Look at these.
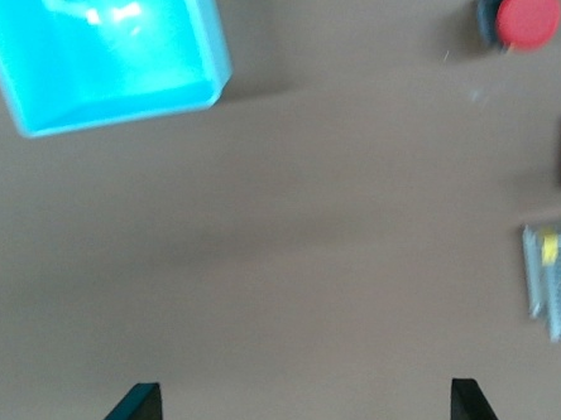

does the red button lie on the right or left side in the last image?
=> Right
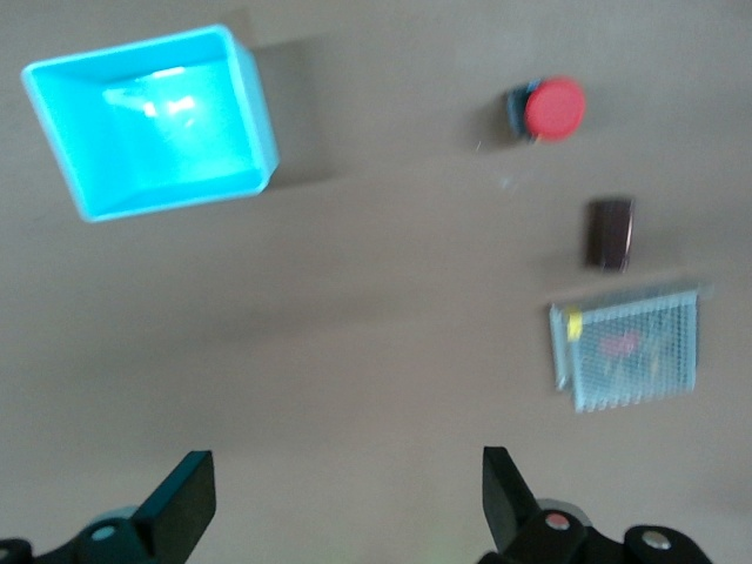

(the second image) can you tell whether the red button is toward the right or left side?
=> Right
